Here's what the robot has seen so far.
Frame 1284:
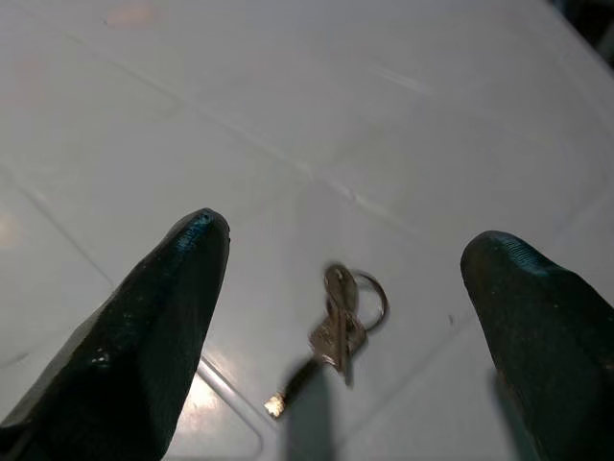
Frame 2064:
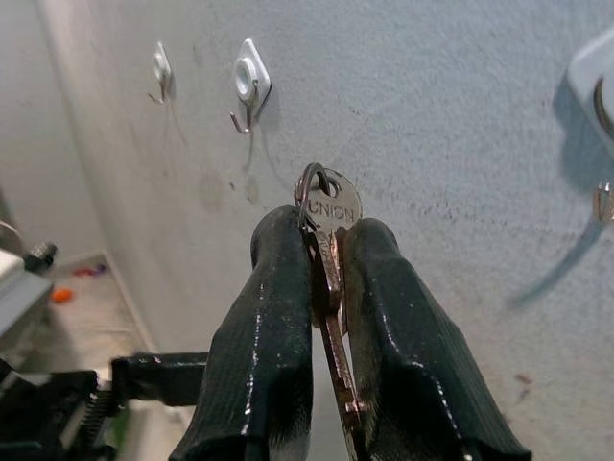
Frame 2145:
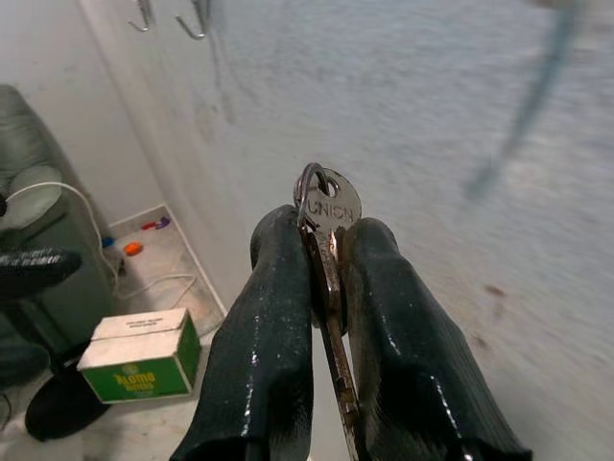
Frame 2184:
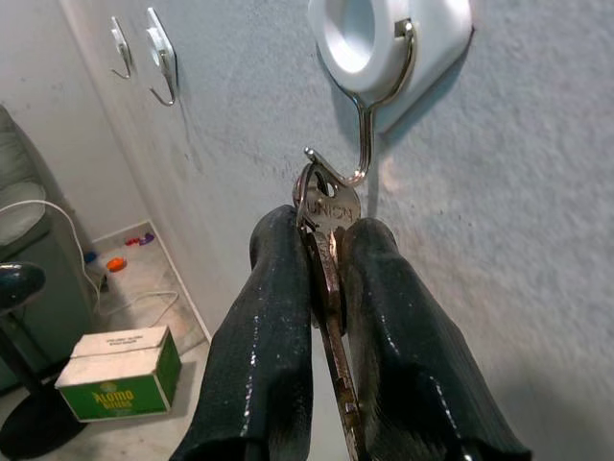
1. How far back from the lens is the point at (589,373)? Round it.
0.08 meters
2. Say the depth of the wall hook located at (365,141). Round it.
0.11 meters
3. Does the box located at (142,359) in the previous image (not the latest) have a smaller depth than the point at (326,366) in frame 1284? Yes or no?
no
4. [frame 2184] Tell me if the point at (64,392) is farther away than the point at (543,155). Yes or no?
yes
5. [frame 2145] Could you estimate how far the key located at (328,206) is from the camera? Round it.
0.11 meters
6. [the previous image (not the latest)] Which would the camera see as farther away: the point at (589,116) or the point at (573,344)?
the point at (573,344)
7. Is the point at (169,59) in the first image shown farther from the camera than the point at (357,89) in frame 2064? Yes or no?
yes
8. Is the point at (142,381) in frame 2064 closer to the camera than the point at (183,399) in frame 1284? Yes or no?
no
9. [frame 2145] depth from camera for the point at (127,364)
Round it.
0.95 meters
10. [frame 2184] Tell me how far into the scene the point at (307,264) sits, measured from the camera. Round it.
0.08 meters
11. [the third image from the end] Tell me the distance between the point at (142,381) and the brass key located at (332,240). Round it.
0.12 meters
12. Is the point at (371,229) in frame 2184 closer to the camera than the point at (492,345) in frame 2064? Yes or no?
yes
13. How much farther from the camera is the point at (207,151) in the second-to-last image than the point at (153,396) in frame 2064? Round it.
0.29 meters
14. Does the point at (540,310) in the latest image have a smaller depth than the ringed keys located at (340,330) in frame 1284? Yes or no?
yes
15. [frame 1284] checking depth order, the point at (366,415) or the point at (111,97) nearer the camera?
the point at (366,415)
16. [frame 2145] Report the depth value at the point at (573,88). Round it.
0.08 meters
